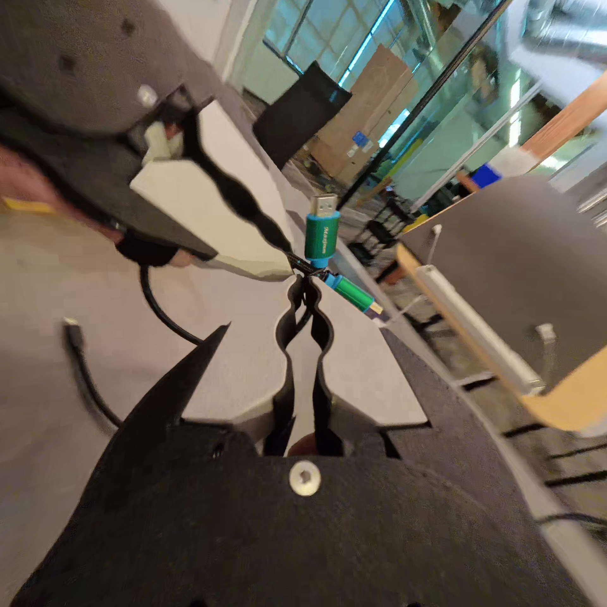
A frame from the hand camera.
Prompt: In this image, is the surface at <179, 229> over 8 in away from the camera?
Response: no

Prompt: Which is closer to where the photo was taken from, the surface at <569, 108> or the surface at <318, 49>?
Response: the surface at <569, 108>

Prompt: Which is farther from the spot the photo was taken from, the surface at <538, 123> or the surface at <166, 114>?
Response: the surface at <538, 123>

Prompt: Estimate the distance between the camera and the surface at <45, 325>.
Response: roughly 8.2 in

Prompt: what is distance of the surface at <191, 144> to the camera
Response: roughly 4.6 in

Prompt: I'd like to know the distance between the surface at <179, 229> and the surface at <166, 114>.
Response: roughly 2.0 in

